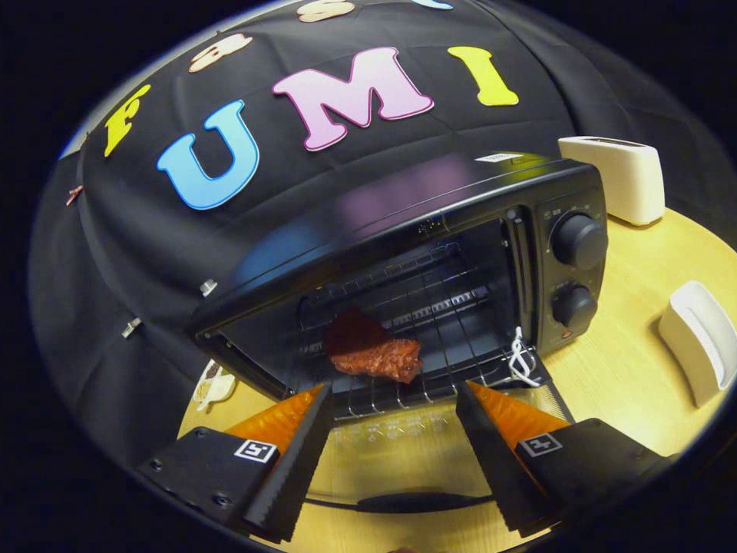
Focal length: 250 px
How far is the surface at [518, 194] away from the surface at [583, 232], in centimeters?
Roughly 4.8 centimeters.

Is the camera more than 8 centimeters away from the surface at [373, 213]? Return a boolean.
True

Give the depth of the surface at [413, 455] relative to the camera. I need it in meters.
Roughly 0.164 meters.

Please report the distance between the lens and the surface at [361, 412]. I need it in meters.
Roughly 0.186 meters.

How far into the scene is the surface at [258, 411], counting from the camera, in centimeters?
Roughly 29.2 centimeters.

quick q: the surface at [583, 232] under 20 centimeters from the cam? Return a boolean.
True

